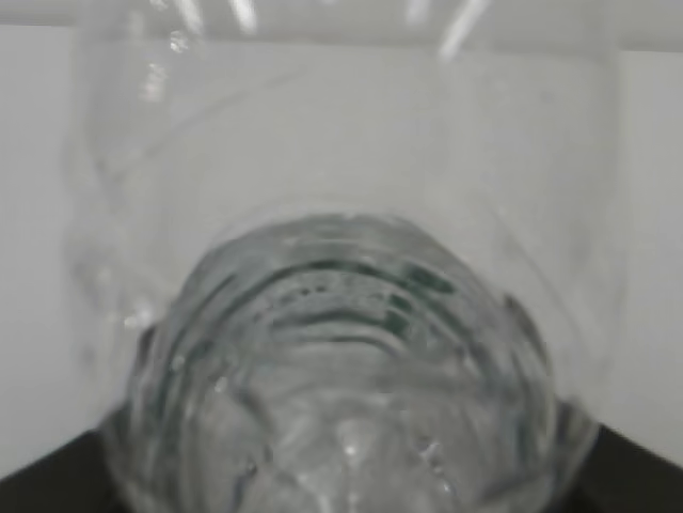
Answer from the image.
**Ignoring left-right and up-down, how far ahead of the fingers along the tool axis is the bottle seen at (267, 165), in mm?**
about 165 mm

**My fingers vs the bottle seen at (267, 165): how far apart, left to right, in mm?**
left 34 mm

